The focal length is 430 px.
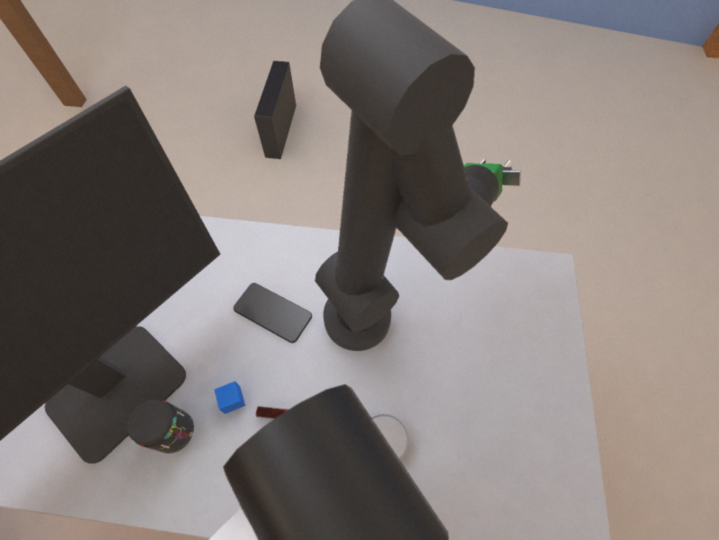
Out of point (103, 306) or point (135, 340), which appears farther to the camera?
point (135, 340)

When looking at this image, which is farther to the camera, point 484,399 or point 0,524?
point 0,524

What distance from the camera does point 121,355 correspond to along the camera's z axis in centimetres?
85.2

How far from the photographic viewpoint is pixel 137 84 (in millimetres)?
2484

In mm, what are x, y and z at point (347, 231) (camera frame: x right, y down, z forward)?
(-17, -52, 593)

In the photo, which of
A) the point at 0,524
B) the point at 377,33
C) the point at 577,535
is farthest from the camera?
the point at 0,524

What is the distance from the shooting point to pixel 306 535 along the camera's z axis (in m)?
0.221

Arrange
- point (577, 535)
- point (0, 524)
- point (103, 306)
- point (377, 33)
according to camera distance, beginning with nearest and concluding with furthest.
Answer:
point (377, 33) < point (103, 306) < point (577, 535) < point (0, 524)

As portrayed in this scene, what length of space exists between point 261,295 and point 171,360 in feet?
0.703

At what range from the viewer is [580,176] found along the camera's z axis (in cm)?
213.8

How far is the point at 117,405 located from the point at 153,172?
1.545ft

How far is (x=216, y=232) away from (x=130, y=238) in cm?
37.7

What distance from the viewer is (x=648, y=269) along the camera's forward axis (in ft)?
6.179

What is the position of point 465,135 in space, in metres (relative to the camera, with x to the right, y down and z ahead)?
(0.555, -0.707, 2.277)

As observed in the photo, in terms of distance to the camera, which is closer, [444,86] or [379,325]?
[444,86]

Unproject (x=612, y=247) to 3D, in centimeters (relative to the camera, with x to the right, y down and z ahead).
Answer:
(113.3, -10.3, 194.0)

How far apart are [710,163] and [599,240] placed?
823mm

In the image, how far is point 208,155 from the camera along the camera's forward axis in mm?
2216

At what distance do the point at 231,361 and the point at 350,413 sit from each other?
64.9 centimetres

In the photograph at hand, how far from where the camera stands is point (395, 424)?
30.04 inches

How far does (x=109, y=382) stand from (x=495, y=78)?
8.127 ft

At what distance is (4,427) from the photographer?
0.653 metres

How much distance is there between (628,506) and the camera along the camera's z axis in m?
1.446
